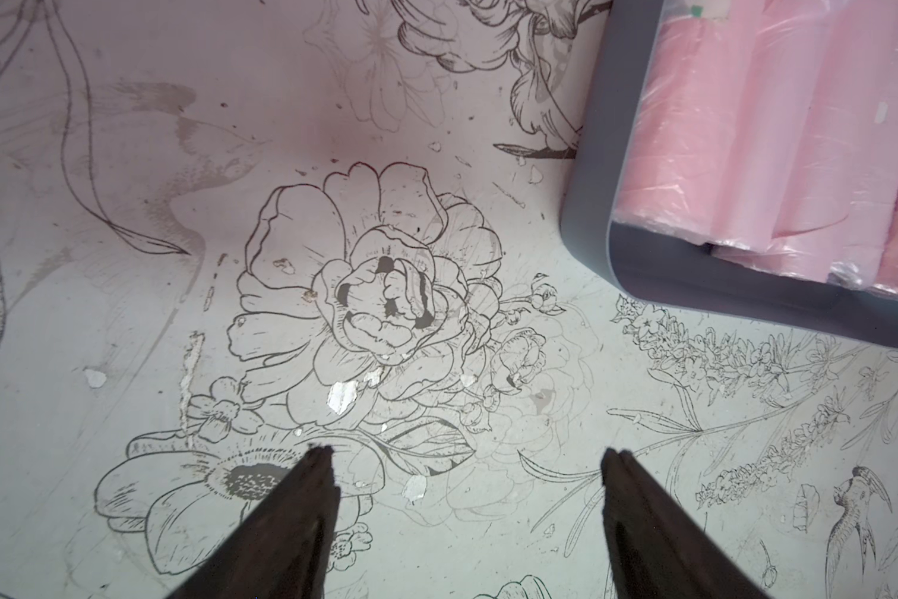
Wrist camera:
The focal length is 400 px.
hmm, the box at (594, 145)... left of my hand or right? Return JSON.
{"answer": "right"}
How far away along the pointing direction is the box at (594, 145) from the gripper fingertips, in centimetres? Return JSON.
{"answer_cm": 10.4}
